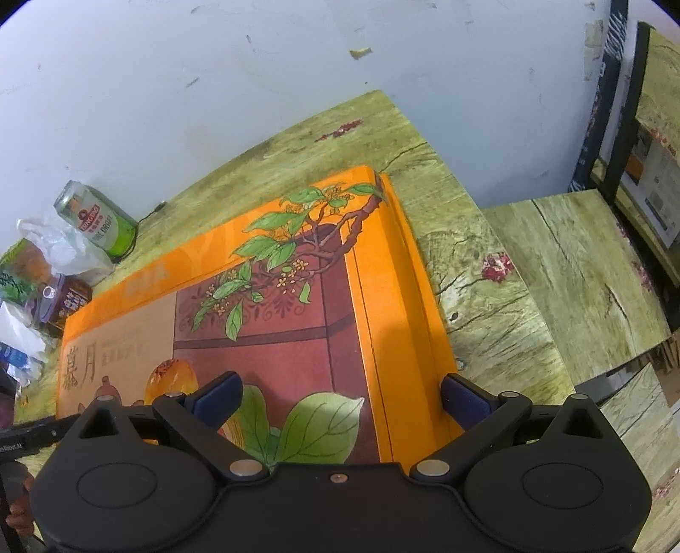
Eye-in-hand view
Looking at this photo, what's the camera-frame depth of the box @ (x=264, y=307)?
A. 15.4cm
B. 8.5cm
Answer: A. 15.4cm
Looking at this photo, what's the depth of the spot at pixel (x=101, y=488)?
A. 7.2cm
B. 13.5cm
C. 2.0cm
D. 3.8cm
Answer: D. 3.8cm
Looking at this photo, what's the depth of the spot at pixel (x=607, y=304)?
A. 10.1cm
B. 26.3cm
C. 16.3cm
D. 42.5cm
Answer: D. 42.5cm
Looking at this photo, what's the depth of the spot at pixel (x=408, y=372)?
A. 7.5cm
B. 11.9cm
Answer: B. 11.9cm
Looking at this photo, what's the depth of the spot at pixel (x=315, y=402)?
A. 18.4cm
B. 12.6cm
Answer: B. 12.6cm
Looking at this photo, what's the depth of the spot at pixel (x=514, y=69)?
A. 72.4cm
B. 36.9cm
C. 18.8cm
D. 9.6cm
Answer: B. 36.9cm
